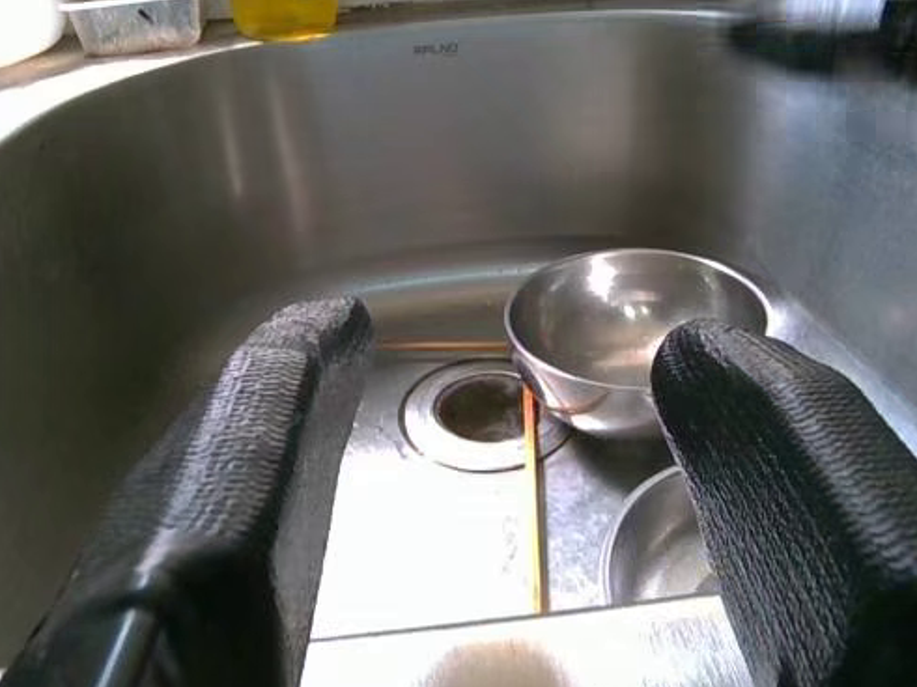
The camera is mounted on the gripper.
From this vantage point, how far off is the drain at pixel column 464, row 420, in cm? 45.3 cm.
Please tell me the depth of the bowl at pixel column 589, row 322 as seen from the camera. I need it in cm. I'd estimate 46.2 cm.
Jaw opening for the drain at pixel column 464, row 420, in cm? That'd be about 7.0 cm.
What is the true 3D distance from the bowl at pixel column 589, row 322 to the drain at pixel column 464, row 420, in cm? Around 9.6 cm.
